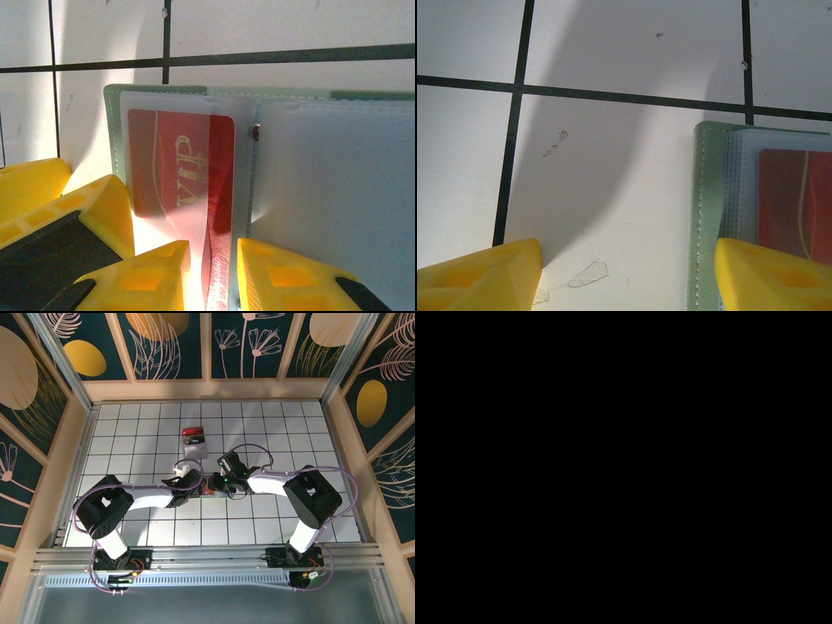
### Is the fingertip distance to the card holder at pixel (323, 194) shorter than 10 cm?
yes

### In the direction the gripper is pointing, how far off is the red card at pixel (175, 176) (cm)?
2.1

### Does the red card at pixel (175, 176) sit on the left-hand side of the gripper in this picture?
yes

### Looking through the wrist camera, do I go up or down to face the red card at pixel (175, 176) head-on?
up

